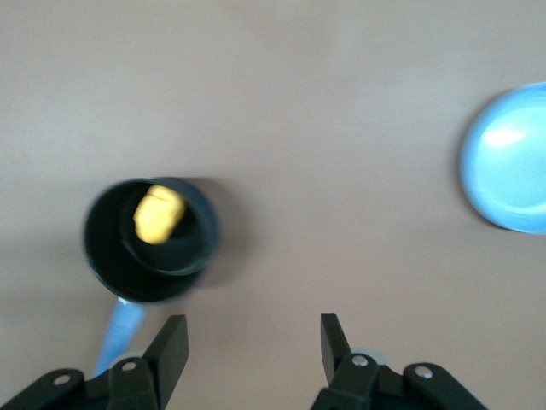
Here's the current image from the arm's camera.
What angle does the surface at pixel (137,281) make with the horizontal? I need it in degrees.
83
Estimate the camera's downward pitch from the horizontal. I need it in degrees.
79
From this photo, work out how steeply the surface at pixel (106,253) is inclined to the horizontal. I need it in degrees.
85
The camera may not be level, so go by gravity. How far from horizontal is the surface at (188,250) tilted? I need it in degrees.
4
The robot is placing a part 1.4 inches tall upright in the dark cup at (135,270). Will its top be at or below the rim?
yes
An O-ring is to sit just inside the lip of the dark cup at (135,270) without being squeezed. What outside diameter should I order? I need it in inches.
6.1
